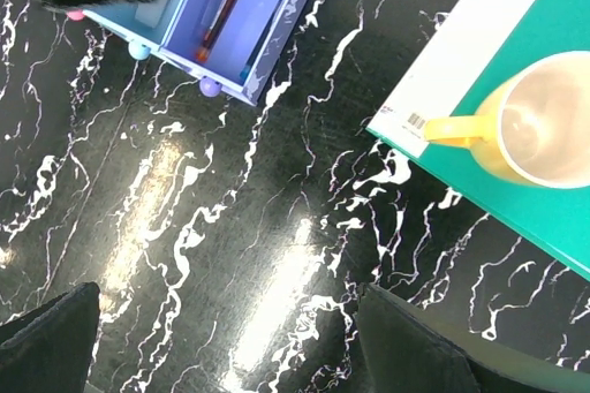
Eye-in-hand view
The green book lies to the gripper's right.
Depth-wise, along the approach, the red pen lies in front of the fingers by 33 cm.
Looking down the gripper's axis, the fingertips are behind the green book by 28 cm.
